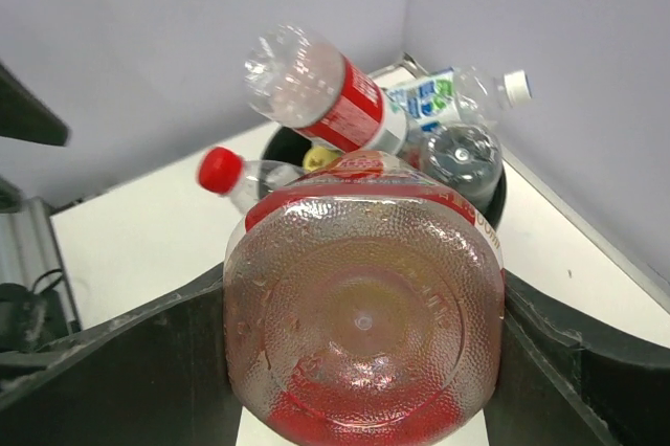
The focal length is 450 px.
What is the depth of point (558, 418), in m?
0.074
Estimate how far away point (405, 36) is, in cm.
95.8
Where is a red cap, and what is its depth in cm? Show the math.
Location: (222, 162)
Edge pixels: (210, 191), (230, 150)
Apparent size = √((230 - 210)² + (191 - 150)²) = 46 px
Actual size ≈ 3.1 cm
Distance = focal length · actual size / apparent size = 450 · 3.1 / 46 = 30.3 cm
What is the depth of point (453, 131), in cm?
35.8
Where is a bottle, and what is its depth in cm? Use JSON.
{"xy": [465, 96], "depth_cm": 41.0}
